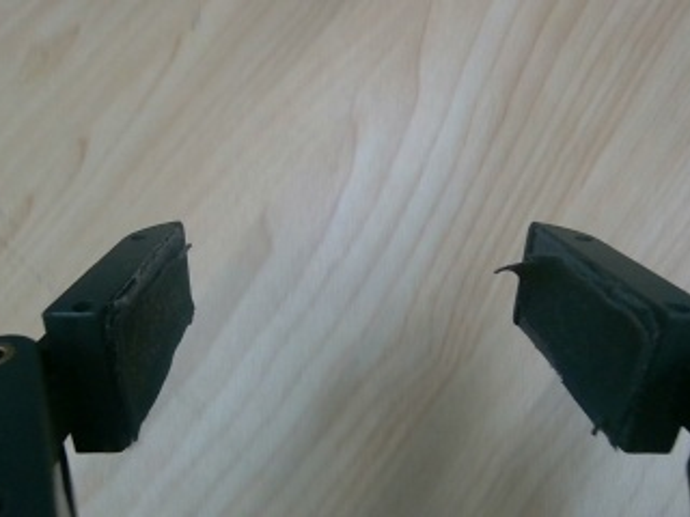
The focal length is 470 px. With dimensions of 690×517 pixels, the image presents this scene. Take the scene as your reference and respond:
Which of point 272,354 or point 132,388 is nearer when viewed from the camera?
point 132,388

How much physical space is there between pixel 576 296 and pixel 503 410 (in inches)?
2.19

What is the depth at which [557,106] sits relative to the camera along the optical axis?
168 mm

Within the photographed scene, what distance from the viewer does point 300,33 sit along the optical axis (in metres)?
0.205

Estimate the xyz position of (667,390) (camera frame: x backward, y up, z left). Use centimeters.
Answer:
(-7.4, -2.0, -4.9)

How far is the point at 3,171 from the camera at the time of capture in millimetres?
203

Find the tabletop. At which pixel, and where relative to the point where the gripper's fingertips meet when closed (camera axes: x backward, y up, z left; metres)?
(348, 162), offset (-0.059, 0.043, 0.002)

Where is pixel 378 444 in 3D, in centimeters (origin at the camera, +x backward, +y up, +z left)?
(-13.4, -5.3, -0.9)

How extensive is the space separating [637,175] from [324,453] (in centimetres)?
13.0

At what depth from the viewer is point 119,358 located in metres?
0.072

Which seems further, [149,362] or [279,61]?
[279,61]

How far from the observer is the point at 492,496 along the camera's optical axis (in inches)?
4.92

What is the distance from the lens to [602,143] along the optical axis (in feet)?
0.523

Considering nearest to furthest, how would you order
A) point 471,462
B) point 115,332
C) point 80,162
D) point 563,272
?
point 115,332 < point 563,272 < point 471,462 < point 80,162

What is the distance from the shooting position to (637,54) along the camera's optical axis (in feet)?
0.559

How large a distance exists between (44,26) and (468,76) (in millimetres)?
223

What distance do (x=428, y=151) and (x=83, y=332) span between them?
13.2cm

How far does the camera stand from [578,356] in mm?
89
